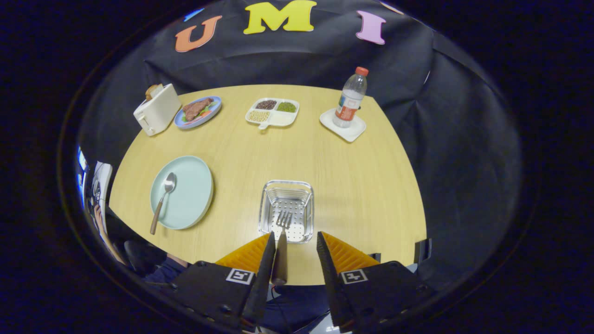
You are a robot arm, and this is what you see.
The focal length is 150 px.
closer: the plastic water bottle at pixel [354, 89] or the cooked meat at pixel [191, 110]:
plastic water bottle
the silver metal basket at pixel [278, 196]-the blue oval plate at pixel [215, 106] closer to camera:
silver metal basket
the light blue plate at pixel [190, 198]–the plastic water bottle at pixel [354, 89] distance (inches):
20
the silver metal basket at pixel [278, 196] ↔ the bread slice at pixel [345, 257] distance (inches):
8
